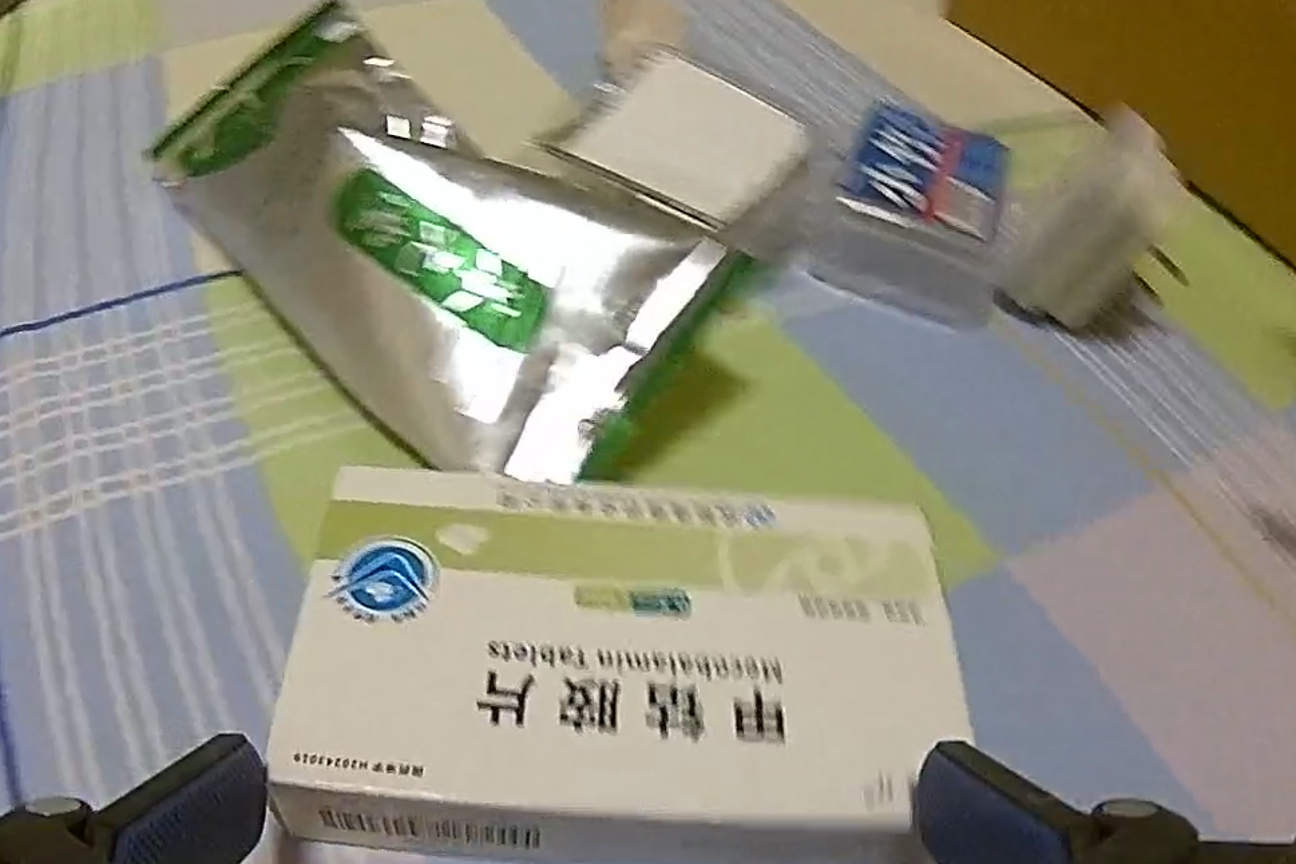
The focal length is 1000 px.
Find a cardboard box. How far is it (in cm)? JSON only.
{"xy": [550, 673], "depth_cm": 15.4}
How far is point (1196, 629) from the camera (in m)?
0.218
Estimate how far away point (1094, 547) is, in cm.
23.3
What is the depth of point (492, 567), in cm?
16.6
